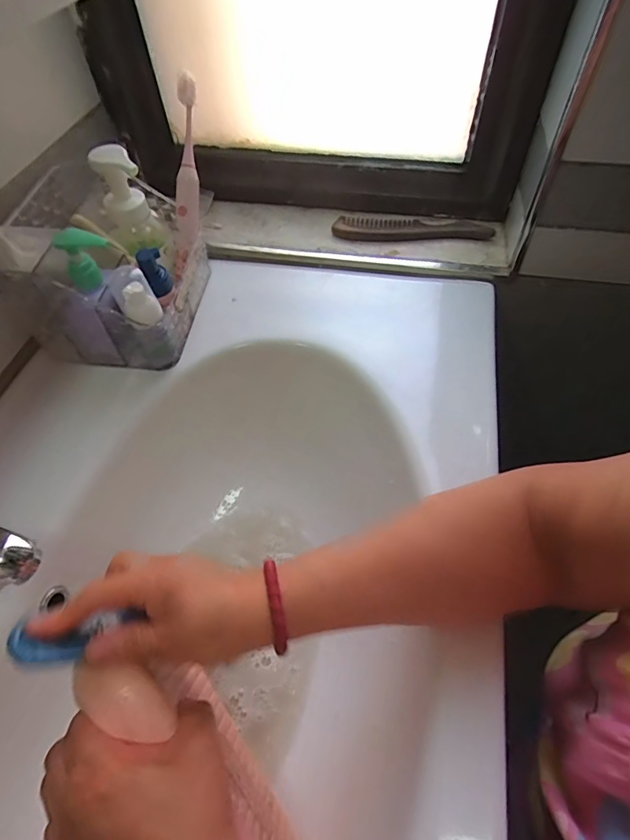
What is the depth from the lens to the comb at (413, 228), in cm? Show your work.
Opposite edges: (331, 228), (495, 228)
Real size across the view ≈ 20.9 cm
Size in the image = 495 − 331 = 164 px
Focal length ≈ 450 px
Distance from the camera = focal length × real size ÷ size in the image = 450 × 20.9 ÷ 164 = 57.3 cm
